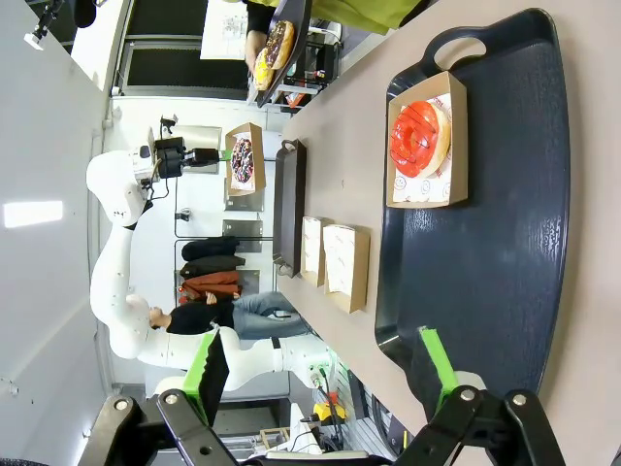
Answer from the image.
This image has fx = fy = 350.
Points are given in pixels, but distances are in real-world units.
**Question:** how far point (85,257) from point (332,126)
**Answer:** 3.71 m

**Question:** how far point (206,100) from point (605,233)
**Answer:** 4.47 m

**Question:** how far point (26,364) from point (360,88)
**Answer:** 2.77 m

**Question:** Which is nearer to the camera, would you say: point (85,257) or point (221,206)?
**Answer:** point (85,257)

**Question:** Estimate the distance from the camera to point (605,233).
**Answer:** 0.20 m

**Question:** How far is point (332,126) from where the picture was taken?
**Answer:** 0.75 m

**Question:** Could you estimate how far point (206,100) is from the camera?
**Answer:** 4.02 m

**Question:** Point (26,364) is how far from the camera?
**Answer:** 1.85 m

